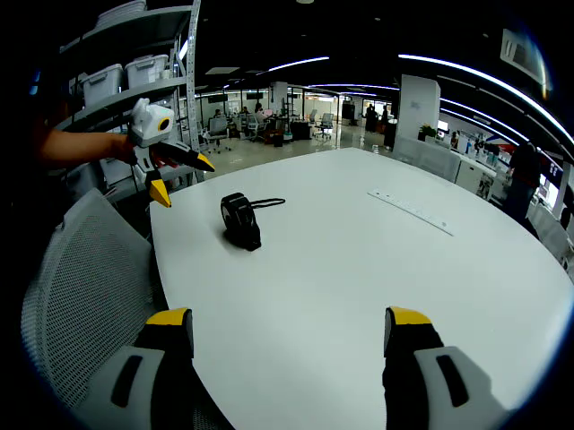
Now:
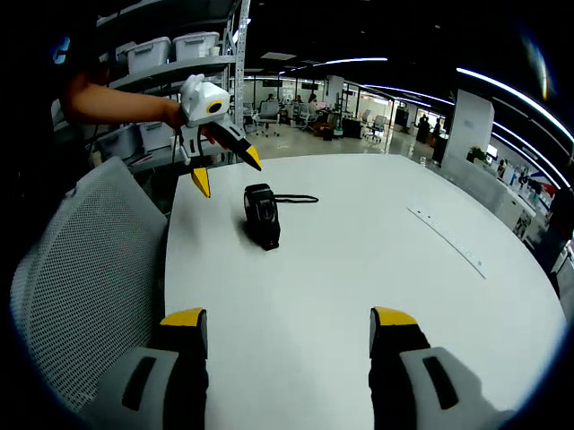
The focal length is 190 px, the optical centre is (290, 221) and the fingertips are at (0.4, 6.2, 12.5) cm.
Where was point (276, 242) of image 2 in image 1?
[259, 242]
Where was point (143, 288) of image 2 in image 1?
[143, 308]
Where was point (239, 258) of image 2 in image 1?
[226, 262]
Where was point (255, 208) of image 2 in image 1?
[235, 215]
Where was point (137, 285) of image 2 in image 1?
[139, 306]
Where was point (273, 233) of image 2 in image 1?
[254, 235]
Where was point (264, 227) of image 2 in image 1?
[244, 231]
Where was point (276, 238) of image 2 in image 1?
[258, 239]
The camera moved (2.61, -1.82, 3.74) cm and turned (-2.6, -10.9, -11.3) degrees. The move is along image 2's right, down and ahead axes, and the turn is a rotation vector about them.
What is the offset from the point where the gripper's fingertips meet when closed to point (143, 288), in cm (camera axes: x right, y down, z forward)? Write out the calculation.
Same point in image 1: (143, 308)
Lens distortion: significant, but it mostly cancels in the depth
Corrected for the turn = (143, 308) rotated by (2.6, 10.9, 11.3) degrees = (184, 265)
Shift in x = 184 - 143 = 41 px
Pixels from centre = 184 - 290 = -106 px
Depth = (focal length * move right - pixels from centre * move ahead) / shift = (190 * 2.61 - (-106) * 3.74) / 41 = (495.9 - (-396.44)) / 41 = 892.34 / 41 = 21.8 cm
Right of the camera ≈ -22.9 cm
Down from the camera ≈ 10.6 cm
From the fingertips = (right, down, depth) - fingertips = (-22.9, 10.6, 21.8) - (0.4, 6.2, 12.5) = (-23.3, 4.4, 9.3) cm
If I closed now, would that point be between the fingertips? no
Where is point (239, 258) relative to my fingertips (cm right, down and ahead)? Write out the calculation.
Same point in image 1: (226, 262)
Lens distortion: too large to triangulate
Estimated depth ≈ 29.3 cm
Right of the camera ≈ -8.0 cm
Down from the camera ≈ 6.0 cm
From the fingertips = (right, down, depth) - fingertips = (-8.0, 6.0, 29.3) - (0.4, 6.2, 12.5) = (-8.4, -0.2, 16.8) cm
If I closed now, would that point be between the fingertips? no
